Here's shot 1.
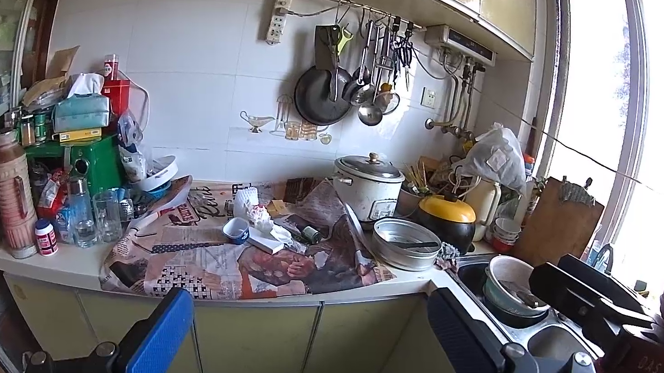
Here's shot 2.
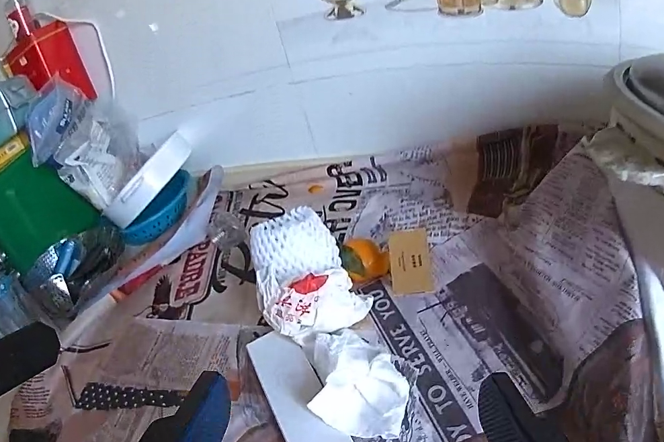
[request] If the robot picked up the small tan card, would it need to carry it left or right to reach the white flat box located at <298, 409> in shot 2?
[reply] left
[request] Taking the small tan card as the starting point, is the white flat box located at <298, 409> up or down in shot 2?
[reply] down
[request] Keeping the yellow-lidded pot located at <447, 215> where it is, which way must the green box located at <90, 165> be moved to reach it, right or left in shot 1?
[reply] right
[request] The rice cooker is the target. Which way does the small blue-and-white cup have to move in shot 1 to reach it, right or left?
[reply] right
